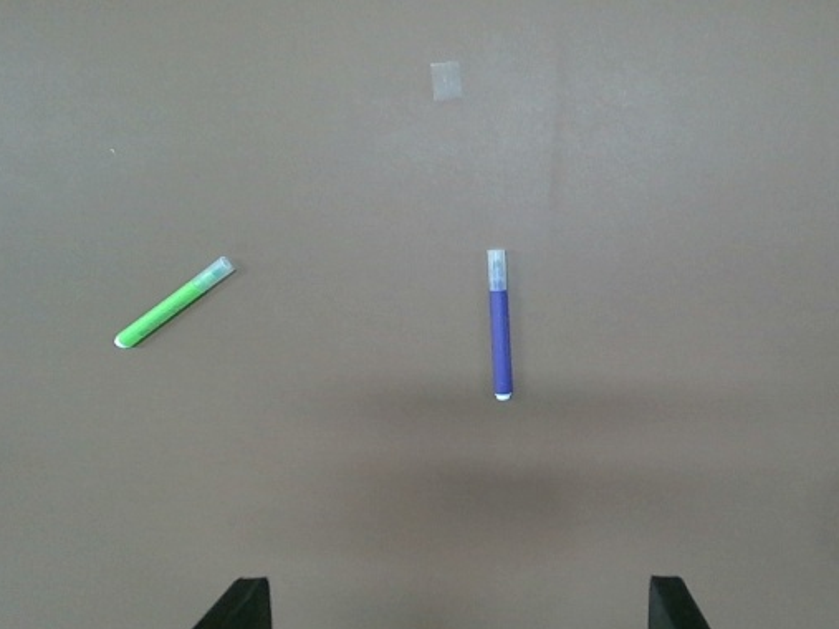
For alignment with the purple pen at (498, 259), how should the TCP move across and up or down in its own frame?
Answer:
right: 0.7 centimeters, up: 10.6 centimeters
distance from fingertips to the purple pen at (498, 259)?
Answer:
41.8 centimeters
